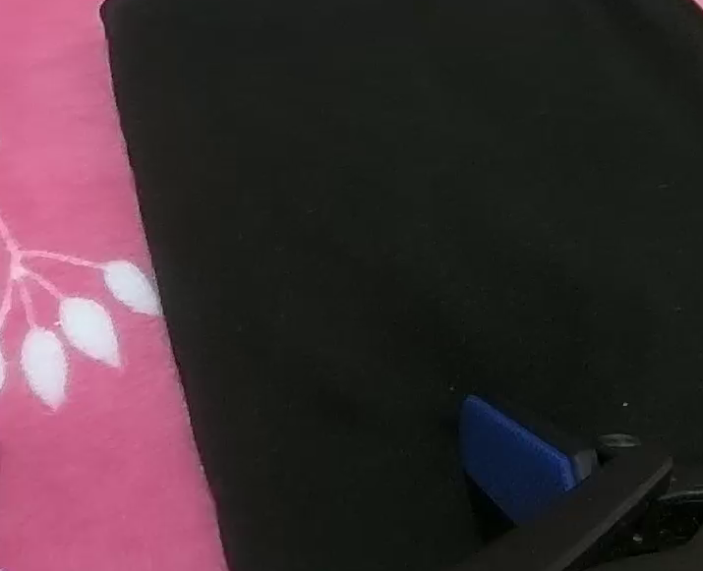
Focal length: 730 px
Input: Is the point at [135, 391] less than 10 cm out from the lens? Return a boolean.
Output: false
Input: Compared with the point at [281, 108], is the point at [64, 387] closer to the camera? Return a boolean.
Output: true
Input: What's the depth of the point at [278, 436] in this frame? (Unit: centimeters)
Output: 14.9 cm
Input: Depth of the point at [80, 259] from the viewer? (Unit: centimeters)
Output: 18.1 cm
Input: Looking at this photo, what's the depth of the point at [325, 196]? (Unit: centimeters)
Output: 18.5 cm
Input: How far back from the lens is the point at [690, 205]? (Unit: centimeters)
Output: 19.2 cm
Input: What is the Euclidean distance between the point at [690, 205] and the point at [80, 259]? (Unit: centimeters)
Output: 16.7 cm
